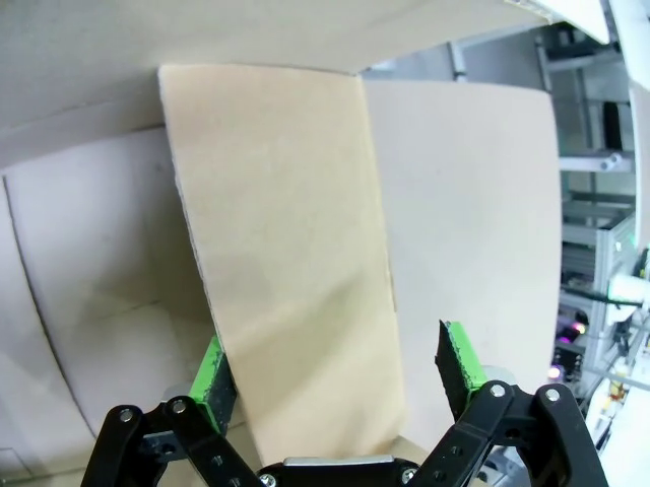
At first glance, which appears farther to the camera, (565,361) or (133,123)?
(565,361)

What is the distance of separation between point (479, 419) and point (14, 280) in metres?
0.280

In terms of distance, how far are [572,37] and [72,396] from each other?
9.476 feet

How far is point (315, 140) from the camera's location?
16.2 centimetres

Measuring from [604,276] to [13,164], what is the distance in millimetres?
1566

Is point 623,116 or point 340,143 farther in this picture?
point 623,116

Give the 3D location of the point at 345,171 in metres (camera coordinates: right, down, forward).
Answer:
(0.010, -0.038, 0.174)

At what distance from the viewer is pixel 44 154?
7.63 inches

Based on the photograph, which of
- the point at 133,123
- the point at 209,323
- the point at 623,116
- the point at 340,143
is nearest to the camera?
the point at 340,143

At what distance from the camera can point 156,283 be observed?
0.248 metres

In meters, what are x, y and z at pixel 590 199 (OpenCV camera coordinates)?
(1.655, -0.325, 1.881)

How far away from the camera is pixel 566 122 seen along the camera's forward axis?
2.038 metres

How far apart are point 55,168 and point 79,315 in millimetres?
104

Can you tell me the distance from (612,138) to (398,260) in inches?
93.50

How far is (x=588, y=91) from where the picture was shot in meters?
1.998

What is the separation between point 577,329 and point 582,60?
167.9cm

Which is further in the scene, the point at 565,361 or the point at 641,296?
the point at 565,361

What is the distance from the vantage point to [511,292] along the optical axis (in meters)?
0.468

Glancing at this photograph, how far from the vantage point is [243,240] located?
0.143m

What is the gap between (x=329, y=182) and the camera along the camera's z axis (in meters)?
0.169

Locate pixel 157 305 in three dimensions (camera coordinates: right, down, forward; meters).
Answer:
(-0.123, 0.040, 0.251)

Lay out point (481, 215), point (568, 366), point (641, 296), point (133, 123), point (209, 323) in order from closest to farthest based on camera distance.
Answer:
1. point (133, 123)
2. point (209, 323)
3. point (481, 215)
4. point (641, 296)
5. point (568, 366)

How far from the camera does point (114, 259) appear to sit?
230 millimetres
